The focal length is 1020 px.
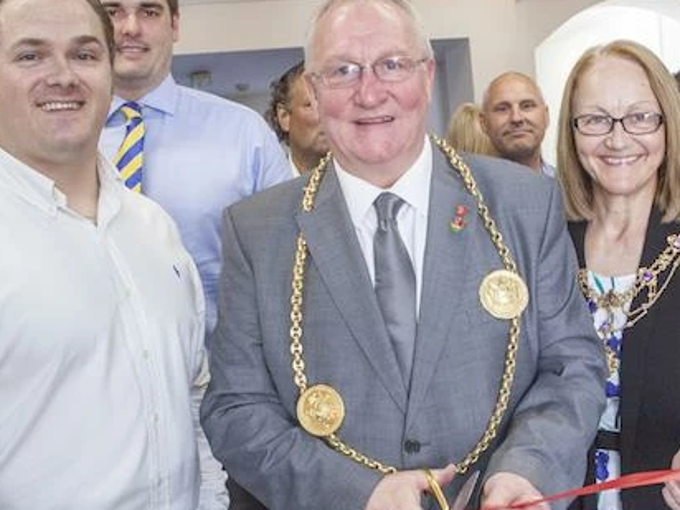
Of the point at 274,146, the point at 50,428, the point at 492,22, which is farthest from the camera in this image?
the point at 492,22

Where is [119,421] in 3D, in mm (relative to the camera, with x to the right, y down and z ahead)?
(-375, 287, 1805)

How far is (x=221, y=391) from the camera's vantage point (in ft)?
6.01

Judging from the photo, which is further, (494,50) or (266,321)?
(494,50)

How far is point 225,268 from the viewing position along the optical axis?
191cm

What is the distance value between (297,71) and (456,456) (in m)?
2.93

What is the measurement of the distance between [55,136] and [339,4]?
54cm

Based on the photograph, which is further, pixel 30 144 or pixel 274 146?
pixel 274 146

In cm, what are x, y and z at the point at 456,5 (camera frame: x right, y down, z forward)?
(84, -180, 740)

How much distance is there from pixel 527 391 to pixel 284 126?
280 cm

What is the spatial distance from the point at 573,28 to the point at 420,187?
7.25 metres

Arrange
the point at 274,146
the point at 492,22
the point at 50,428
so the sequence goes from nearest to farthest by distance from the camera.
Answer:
the point at 50,428 < the point at 274,146 < the point at 492,22

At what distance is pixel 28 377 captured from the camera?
5.69 ft

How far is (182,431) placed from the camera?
6.34ft

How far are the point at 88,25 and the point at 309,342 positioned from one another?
0.68 m

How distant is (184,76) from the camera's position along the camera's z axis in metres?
8.36

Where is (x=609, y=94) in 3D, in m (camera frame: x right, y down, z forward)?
(0.59, -0.35, 2.19)

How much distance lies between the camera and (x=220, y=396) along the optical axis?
183 cm

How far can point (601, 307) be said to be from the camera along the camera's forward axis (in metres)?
2.16

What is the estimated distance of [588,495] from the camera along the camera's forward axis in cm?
204

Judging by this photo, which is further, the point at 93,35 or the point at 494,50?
the point at 494,50

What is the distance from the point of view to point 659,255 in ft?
7.00

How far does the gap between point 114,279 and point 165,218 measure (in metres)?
0.30
